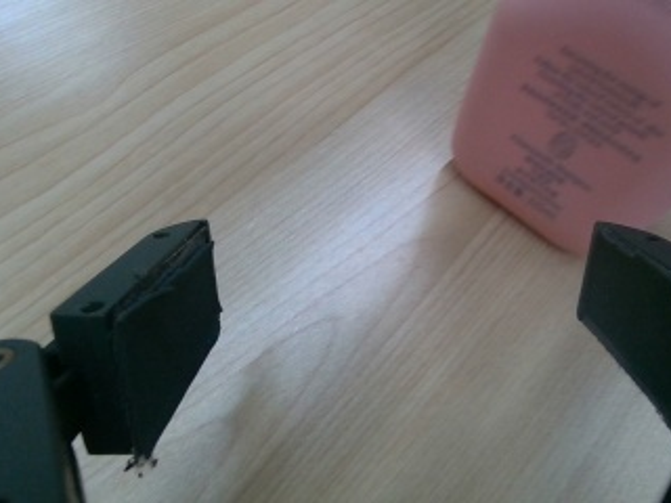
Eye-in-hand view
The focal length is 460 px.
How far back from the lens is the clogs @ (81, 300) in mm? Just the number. Not in view.
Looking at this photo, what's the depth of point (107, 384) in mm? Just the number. 68
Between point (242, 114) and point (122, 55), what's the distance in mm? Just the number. 57
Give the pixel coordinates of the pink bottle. (619, 103)
